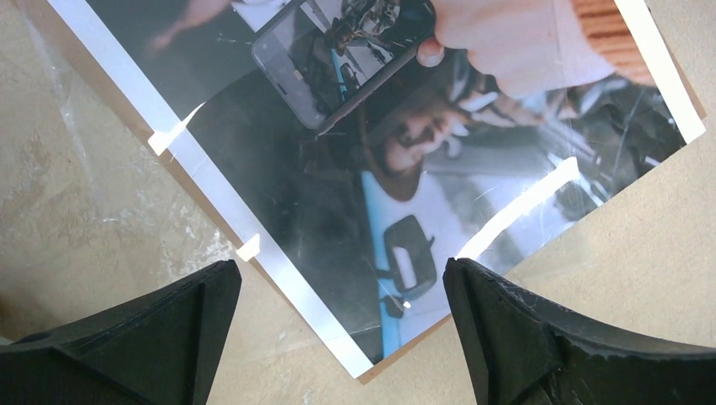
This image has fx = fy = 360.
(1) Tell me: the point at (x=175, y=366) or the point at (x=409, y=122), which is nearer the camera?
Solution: The point at (x=175, y=366)
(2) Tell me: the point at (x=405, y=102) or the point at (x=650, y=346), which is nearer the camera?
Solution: The point at (x=650, y=346)
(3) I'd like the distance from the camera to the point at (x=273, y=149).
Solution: About 225mm
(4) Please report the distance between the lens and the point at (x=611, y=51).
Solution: About 234mm
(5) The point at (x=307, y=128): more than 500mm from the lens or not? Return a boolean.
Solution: False
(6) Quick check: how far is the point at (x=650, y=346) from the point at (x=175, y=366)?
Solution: About 109mm
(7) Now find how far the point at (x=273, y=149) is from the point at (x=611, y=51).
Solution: About 228mm
